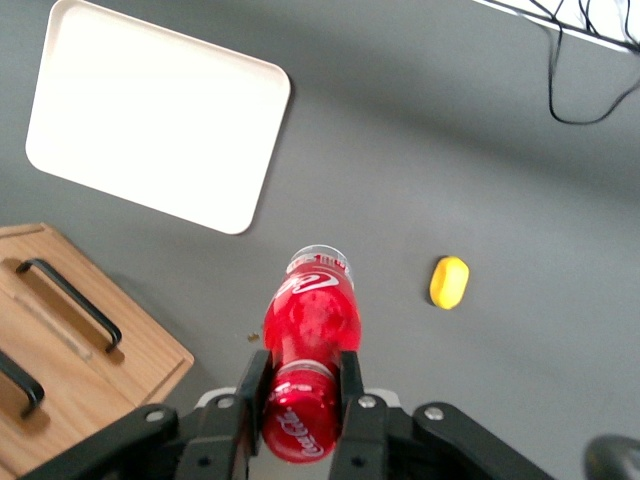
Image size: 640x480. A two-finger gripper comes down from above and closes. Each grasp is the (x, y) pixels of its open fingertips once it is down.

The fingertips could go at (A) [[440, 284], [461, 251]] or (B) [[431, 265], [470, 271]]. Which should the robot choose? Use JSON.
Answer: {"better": "B", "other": "finger_hits_object"}

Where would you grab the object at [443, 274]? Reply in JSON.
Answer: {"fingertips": [[424, 278], [469, 286]]}

